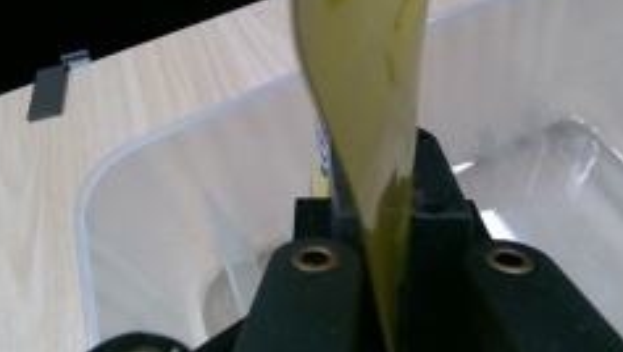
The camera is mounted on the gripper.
what depth is the point at (x=534, y=174) at

27.4 centimeters.

Which has more distance from the camera: the point at (x=527, y=109) or the point at (x=40, y=72)?

The point at (x=40, y=72).

How far apart, point to point, are the point at (x=445, y=279) and the point at (x=201, y=77)?

29.6 centimeters.

Using depth, how far is the point at (x=40, y=72) from the point at (x=582, y=264)?

33.8 centimeters.

